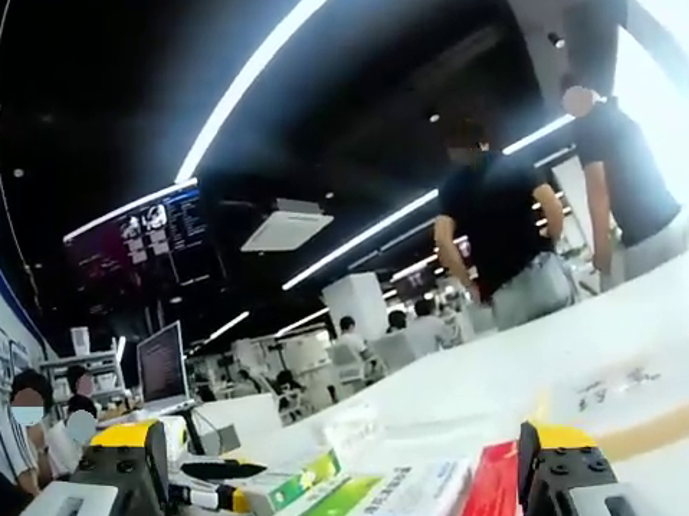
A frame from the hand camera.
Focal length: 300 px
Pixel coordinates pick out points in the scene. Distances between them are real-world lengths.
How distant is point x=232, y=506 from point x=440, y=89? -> 336.6 centimetres.
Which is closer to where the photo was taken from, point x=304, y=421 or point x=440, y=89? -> Point x=304, y=421.
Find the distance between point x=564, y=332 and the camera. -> 59.2 centimetres.
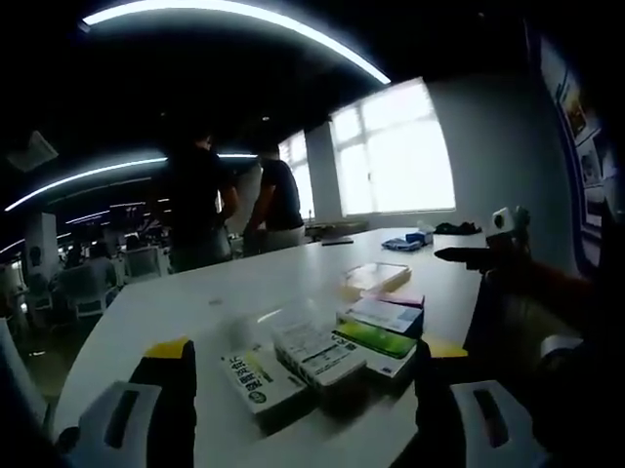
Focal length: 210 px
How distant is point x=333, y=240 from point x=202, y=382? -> 124.5 centimetres.
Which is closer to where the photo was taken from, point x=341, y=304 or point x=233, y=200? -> Point x=341, y=304.
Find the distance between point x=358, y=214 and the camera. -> 275.5 centimetres.
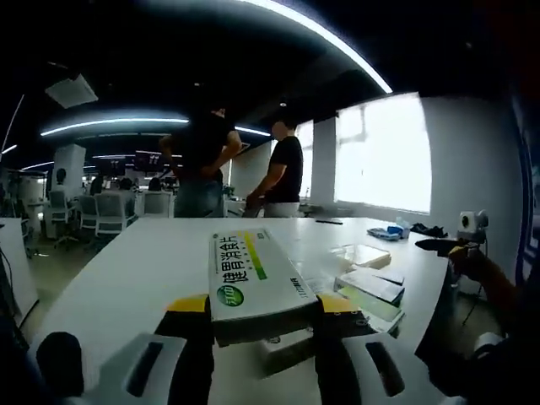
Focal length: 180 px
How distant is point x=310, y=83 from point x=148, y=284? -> 321.9 centimetres.
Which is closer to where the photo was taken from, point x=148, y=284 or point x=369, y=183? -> Point x=148, y=284.
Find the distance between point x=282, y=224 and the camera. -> 102.0 centimetres.
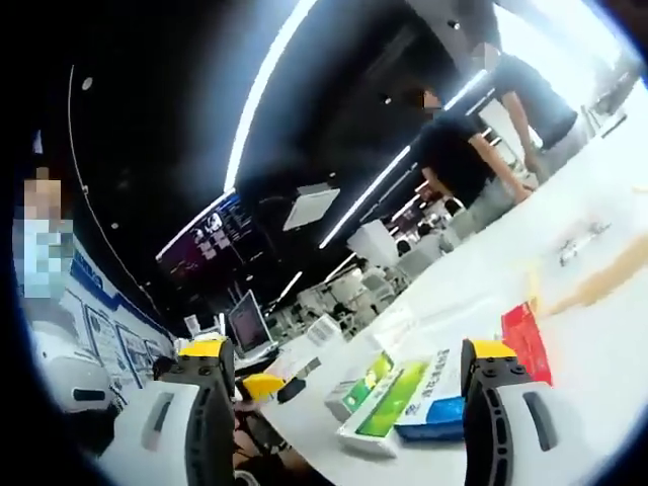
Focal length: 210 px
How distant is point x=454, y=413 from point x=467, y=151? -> 116.3 centimetres.
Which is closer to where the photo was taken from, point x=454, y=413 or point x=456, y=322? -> Point x=454, y=413.
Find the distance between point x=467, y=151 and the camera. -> 89.9 centimetres.
